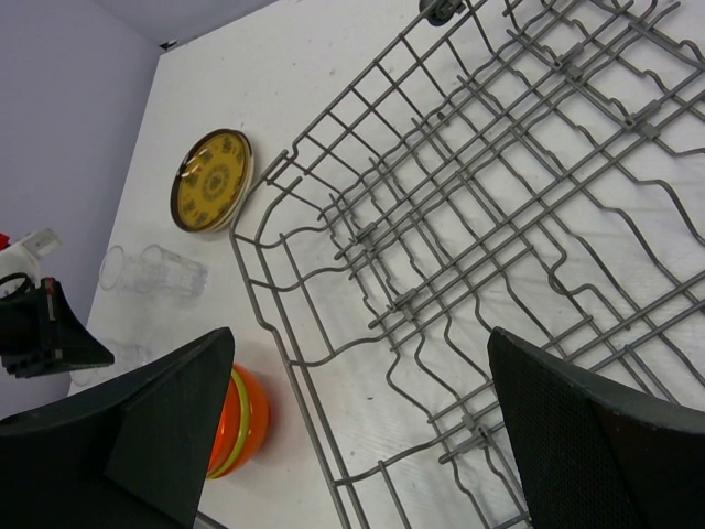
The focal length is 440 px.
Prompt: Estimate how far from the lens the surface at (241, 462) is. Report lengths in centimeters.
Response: 40.5

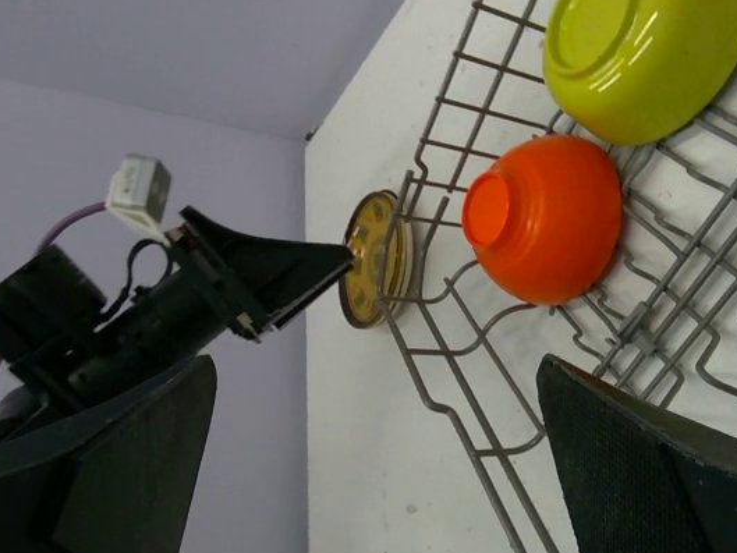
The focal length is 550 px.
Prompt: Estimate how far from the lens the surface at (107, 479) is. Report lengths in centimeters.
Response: 9.1

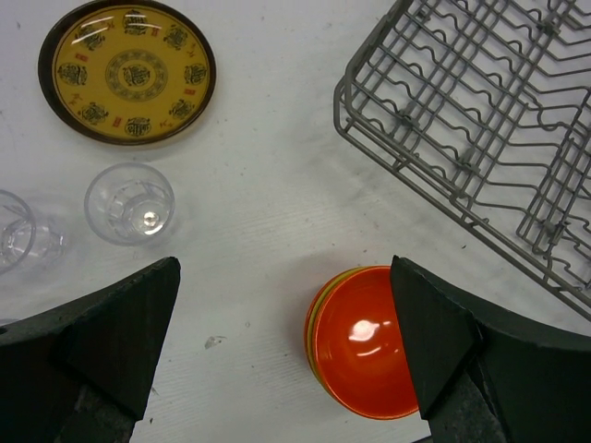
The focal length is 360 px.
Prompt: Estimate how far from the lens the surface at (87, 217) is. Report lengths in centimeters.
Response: 32.2

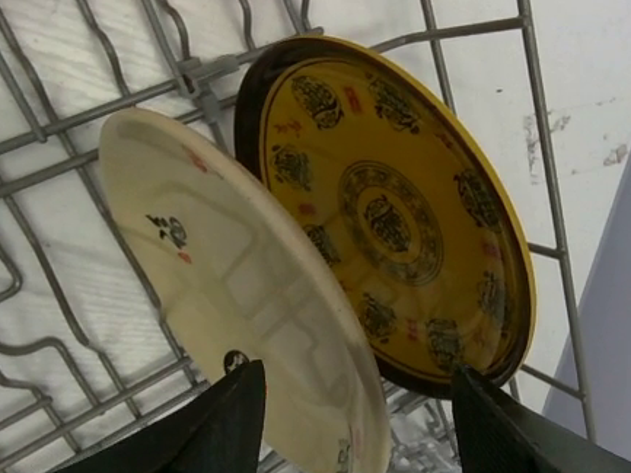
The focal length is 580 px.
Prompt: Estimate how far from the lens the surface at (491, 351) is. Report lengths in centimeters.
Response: 19.9

